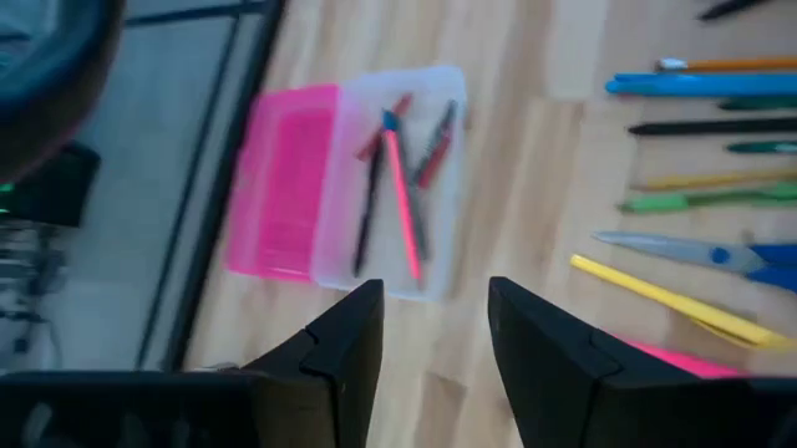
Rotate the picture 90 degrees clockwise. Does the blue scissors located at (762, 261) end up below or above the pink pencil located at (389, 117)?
Below

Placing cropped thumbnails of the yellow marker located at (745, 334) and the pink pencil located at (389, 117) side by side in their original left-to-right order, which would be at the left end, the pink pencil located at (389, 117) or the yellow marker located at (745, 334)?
The pink pencil

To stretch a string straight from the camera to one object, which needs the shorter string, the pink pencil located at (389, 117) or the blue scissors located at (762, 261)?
The blue scissors

